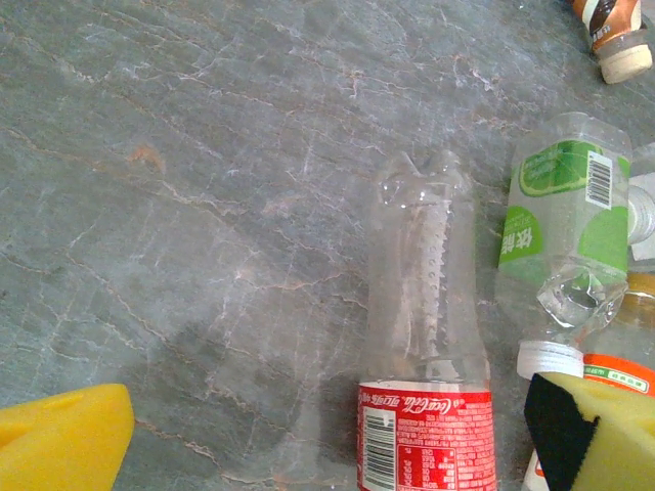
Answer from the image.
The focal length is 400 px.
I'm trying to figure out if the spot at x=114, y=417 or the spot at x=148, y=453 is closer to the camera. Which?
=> I'd say the spot at x=114, y=417.
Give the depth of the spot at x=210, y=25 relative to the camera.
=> That's 243 mm.
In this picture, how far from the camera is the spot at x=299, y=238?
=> That's 228 mm.
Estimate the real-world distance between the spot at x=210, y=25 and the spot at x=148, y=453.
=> About 238 mm, straight-line.
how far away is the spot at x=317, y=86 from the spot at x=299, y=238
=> About 102 mm, straight-line.
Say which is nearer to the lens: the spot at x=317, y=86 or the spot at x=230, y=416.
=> the spot at x=230, y=416
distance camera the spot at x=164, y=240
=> Its depth is about 206 mm.
